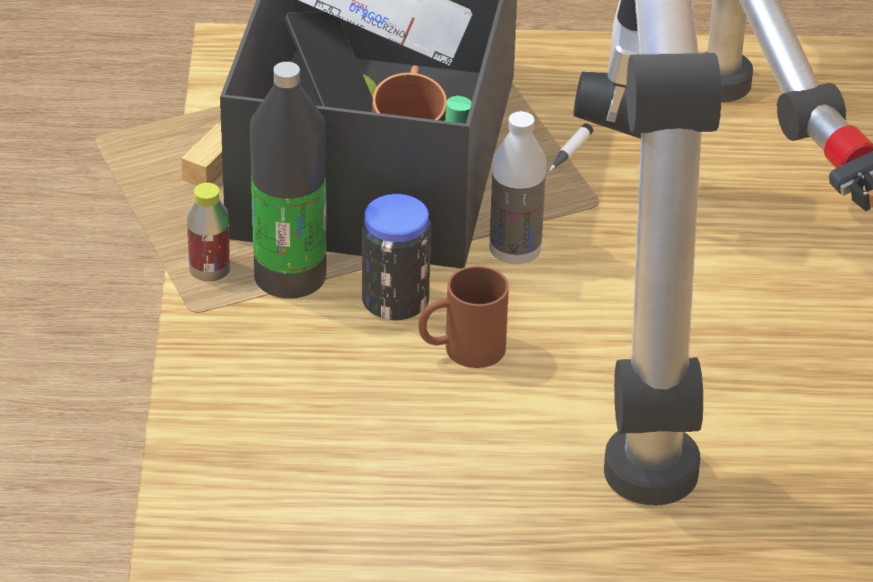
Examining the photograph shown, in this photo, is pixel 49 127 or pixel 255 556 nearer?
pixel 255 556

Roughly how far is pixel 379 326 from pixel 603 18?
5.642ft

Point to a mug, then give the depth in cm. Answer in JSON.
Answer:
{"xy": [472, 317], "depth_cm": 342.5}

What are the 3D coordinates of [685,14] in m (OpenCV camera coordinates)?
(0.269, -0.299, 3.190)

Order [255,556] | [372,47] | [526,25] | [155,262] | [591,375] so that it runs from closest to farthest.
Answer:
1. [255,556]
2. [591,375]
3. [372,47]
4. [155,262]
5. [526,25]

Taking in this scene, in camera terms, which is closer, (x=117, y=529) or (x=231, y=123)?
(x=231, y=123)

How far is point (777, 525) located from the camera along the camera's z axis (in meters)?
3.289

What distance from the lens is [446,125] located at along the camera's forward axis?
346.9cm

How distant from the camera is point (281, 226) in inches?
137.35

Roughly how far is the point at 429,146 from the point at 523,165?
0.387ft

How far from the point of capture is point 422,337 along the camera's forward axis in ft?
11.350

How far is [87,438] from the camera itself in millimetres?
4312

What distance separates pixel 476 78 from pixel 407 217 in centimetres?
48.1

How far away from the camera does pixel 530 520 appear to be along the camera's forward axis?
3.287 metres

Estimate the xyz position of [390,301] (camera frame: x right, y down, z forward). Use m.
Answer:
(-0.055, 0.012, 3.510)

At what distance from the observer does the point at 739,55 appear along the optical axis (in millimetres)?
3853

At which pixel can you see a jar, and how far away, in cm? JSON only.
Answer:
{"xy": [396, 257], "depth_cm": 346.5}

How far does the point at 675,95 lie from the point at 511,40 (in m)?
0.797

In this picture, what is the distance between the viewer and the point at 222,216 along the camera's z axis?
11.593ft
